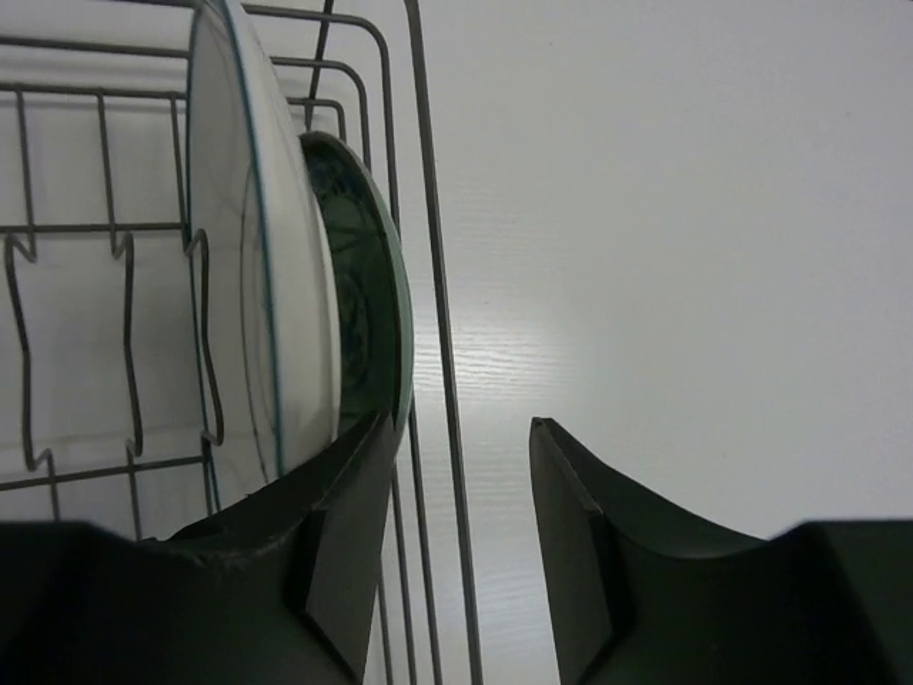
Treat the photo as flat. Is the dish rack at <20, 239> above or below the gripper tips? above
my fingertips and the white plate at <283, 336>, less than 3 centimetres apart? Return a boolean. false
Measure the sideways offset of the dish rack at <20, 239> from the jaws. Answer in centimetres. left by 20.2 centimetres
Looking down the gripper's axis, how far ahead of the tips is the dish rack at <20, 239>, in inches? 5.0 inches
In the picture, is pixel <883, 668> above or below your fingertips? below
